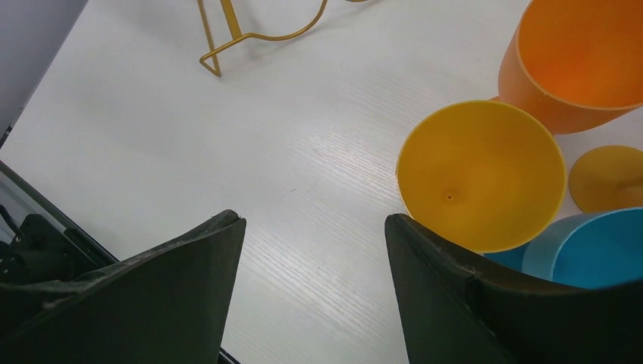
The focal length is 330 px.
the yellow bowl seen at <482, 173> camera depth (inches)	8.6
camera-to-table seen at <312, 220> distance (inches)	14.3
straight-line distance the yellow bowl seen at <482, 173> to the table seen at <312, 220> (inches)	7.5
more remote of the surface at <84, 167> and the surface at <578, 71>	surface at <84, 167>
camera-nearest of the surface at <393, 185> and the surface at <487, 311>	surface at <487, 311>
